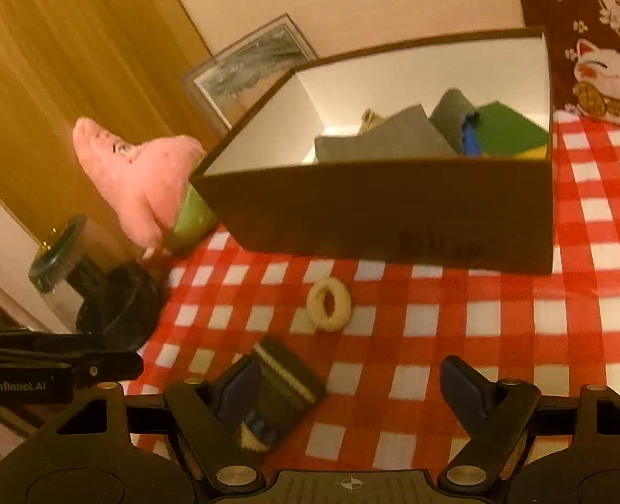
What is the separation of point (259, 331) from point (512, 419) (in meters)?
0.32

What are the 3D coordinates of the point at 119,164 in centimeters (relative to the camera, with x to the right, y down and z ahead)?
(-25.7, -11.8, 47.2)

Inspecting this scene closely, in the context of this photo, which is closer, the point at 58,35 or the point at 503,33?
the point at 503,33

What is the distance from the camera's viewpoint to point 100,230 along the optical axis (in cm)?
41.1

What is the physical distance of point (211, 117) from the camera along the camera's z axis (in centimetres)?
59.1

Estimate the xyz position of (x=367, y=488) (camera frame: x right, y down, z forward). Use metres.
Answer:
(0.008, 0.037, 0.052)

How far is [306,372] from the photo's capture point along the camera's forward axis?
0.986 feet

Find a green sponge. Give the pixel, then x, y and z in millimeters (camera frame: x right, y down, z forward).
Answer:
(509,129), at (198, -127, 346)

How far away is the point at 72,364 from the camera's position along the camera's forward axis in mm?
181

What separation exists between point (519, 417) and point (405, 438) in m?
0.20

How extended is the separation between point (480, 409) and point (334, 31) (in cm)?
67.4

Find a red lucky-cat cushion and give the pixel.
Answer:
[619,37]

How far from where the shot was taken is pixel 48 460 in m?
0.05

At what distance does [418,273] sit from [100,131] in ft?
1.52

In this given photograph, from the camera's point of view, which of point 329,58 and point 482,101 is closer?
point 482,101

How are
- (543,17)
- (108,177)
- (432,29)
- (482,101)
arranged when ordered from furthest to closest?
(432,29) → (108,177) → (482,101) → (543,17)

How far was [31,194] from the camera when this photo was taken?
427 mm

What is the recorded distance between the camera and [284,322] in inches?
14.58

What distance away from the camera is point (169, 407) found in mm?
83
